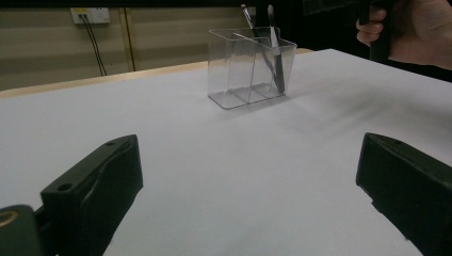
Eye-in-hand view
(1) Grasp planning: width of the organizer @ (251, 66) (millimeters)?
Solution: about 132 millimeters
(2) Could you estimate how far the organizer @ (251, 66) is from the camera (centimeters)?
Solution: about 32.3 centimeters
